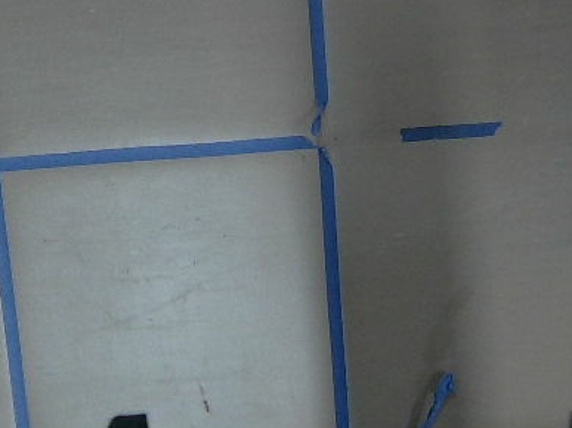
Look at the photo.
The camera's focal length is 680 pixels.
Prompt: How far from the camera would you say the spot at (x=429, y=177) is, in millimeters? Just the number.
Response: 497

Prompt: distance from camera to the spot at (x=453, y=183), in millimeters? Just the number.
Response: 497

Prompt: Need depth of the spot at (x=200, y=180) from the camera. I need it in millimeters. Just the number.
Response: 498

